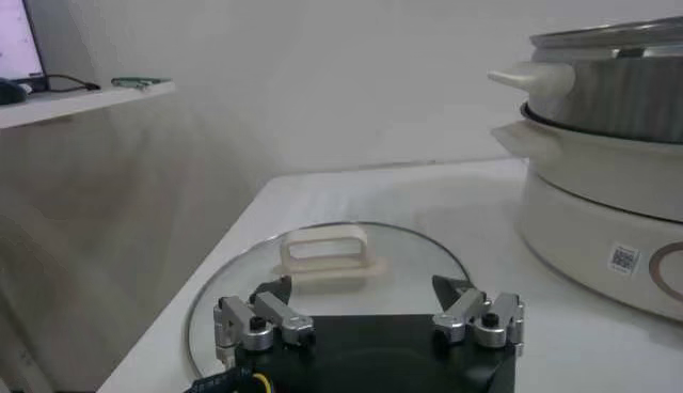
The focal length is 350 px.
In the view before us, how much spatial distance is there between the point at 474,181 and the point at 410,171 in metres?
0.120

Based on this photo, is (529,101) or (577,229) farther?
(529,101)

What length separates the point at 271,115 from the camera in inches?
27.15

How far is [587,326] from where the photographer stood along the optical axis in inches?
11.17

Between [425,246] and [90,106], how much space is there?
17.13 inches

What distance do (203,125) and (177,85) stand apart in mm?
87

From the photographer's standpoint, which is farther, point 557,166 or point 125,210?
point 125,210

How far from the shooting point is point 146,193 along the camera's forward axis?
782 millimetres

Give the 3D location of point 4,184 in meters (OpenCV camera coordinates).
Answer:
(-0.792, -0.036, 0.809)

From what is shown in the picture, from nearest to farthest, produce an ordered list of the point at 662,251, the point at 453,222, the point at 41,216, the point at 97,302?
the point at 662,251 → the point at 453,222 → the point at 41,216 → the point at 97,302

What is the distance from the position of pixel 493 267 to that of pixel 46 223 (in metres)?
0.999

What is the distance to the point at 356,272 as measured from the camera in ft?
1.094

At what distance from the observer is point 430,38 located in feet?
1.993

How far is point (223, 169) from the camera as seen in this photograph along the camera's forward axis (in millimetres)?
742

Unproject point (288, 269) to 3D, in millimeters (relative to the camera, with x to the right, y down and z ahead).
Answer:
(-54, 67, 340)

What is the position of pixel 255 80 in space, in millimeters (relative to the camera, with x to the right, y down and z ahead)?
(-170, -227, 667)

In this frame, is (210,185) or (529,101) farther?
(210,185)

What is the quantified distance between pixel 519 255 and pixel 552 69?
0.638 feet

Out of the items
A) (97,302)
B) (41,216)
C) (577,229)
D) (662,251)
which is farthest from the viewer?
(97,302)

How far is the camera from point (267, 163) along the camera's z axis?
728 millimetres

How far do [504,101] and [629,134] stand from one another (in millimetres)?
417

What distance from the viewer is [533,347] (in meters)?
0.272

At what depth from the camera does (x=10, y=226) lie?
855mm
